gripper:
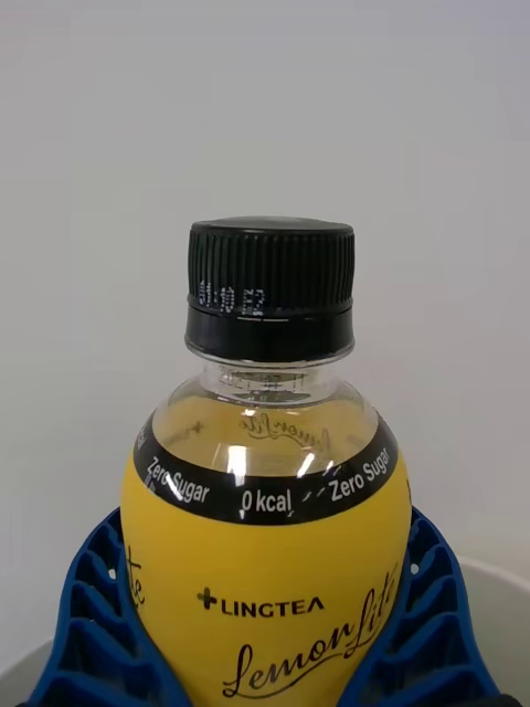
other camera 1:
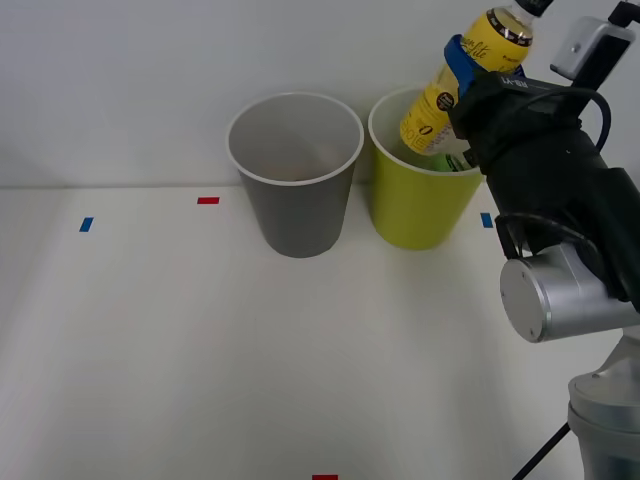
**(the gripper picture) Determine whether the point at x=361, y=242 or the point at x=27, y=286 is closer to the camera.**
The point at x=361, y=242

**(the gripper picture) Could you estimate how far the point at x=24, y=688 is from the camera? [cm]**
~33.8 cm

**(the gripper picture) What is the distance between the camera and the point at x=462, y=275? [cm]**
~24.6 cm

